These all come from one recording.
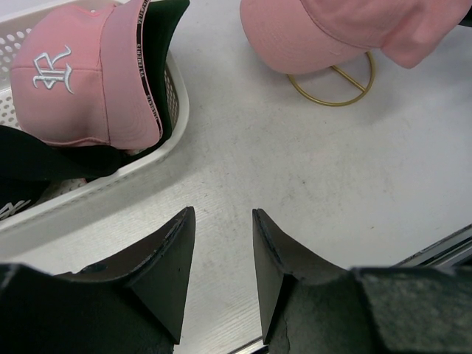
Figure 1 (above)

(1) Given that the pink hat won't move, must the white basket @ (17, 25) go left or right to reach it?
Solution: right
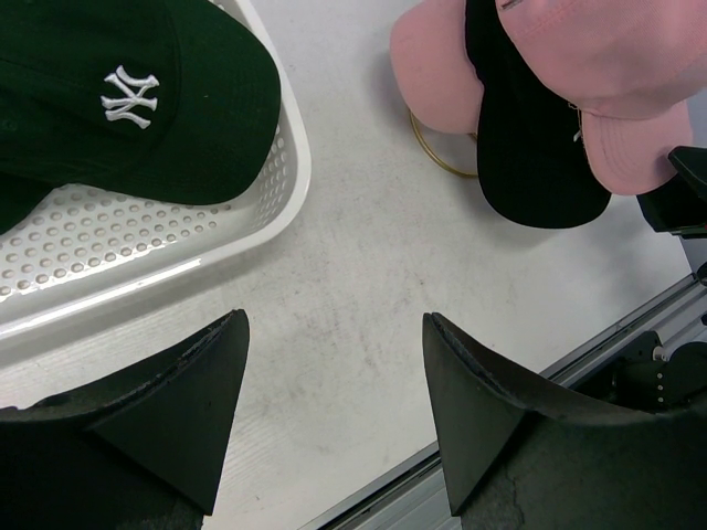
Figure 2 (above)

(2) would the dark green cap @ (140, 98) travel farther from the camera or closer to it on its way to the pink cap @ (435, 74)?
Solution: farther
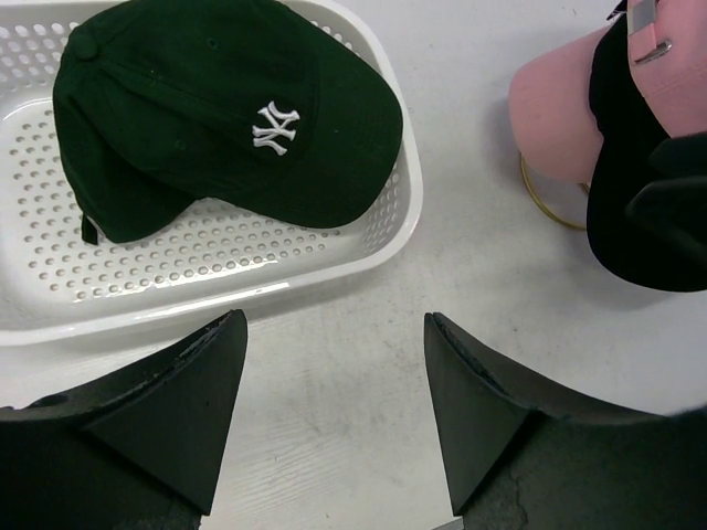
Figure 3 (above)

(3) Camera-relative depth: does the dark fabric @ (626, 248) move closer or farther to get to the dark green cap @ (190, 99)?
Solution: closer
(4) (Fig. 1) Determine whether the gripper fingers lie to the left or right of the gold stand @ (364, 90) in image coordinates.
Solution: left
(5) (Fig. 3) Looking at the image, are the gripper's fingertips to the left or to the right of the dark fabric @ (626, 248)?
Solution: left
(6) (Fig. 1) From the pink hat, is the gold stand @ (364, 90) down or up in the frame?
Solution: down
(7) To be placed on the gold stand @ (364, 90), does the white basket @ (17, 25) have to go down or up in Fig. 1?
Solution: down
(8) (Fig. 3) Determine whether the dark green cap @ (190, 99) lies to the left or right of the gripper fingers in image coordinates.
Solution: left
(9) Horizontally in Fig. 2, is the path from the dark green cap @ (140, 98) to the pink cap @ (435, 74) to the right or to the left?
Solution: right
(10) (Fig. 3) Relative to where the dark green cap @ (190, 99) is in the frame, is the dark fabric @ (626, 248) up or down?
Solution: down
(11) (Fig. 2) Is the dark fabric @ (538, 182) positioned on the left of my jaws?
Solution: nope
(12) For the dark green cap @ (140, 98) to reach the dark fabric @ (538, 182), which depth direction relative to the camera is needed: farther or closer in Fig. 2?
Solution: farther
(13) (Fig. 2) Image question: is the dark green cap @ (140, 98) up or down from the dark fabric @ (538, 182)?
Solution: up
